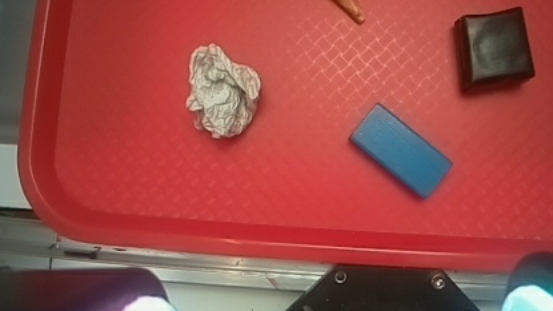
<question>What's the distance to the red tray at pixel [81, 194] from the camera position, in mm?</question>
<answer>294 mm.</answer>
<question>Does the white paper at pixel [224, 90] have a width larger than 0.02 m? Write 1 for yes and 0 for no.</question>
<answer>1</answer>
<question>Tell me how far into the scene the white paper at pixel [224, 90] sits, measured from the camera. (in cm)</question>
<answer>25.8 cm.</answer>
